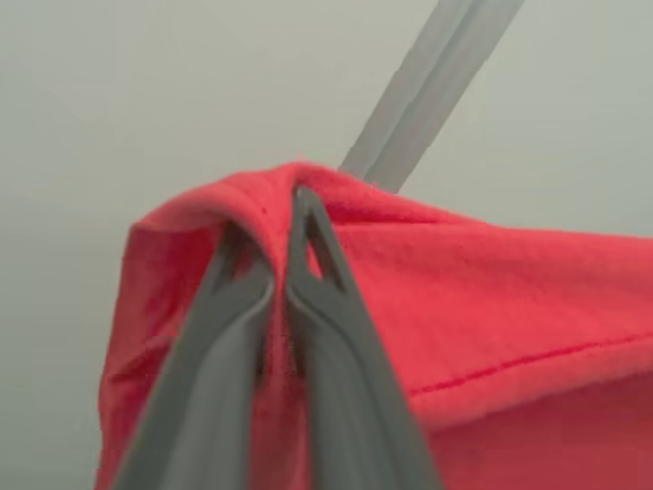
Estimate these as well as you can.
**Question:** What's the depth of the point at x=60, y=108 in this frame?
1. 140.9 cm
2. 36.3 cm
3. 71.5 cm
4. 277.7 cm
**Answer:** 2.

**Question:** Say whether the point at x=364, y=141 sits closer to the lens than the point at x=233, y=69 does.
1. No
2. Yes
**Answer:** 1.

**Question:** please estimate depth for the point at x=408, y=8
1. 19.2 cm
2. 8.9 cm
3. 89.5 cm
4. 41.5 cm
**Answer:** 4.

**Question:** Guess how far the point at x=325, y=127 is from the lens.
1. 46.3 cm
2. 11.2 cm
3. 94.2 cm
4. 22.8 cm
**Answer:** 1.

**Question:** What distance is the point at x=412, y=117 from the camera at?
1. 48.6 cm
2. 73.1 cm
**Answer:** 1.

